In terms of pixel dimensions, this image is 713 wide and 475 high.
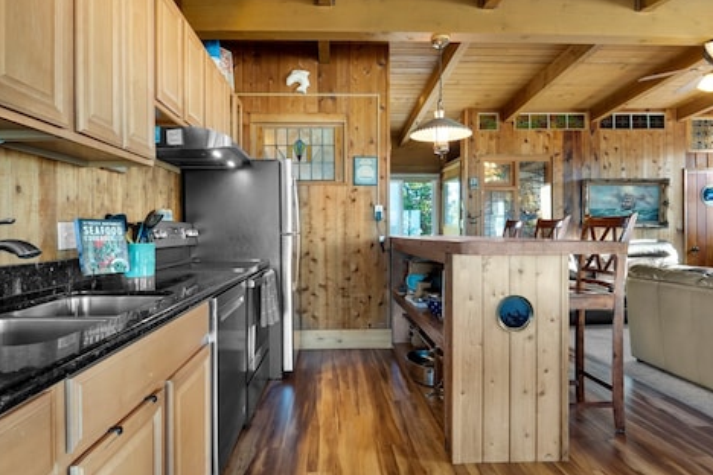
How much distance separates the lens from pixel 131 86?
171 centimetres

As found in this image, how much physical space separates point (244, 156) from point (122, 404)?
82.9 inches

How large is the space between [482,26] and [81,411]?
3.47 meters

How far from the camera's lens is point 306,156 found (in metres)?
4.14

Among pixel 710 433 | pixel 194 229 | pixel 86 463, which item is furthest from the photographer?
pixel 194 229

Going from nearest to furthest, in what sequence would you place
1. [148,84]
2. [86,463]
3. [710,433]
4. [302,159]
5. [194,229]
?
[86,463]
[148,84]
[710,433]
[194,229]
[302,159]

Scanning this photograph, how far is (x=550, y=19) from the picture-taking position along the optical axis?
11.0 ft

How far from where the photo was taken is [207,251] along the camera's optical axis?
314 cm

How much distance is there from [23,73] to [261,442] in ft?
6.32

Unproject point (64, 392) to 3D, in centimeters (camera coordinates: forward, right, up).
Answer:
(79, -55, -29)

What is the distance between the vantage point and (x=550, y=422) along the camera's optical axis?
2.15 m

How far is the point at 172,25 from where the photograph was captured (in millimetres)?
2185

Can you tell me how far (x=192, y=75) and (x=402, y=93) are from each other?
4250 millimetres

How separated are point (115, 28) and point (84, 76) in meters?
0.34

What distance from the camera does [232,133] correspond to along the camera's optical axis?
11.6 ft

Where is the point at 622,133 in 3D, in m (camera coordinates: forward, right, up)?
(7.28, 4.28, 1.69)

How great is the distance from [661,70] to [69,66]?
6613 mm

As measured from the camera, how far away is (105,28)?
4.99 ft

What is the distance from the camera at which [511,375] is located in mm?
2133

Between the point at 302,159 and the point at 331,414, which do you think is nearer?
the point at 331,414

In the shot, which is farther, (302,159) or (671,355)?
(302,159)

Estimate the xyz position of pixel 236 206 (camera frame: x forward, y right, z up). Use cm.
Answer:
(315, -89, 23)

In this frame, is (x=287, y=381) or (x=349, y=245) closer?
(x=287, y=381)
